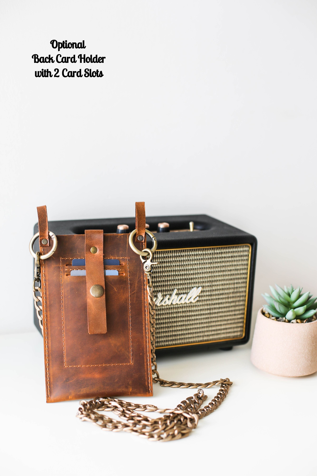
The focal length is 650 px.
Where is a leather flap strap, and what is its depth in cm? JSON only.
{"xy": [95, 280], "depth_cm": 73.5}
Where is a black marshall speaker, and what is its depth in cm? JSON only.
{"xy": [192, 277], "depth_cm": 83.7}
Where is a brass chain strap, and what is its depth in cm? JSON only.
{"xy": [128, 410], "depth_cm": 72.0}
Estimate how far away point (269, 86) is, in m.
1.020
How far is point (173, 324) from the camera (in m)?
0.842
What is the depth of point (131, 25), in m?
0.924
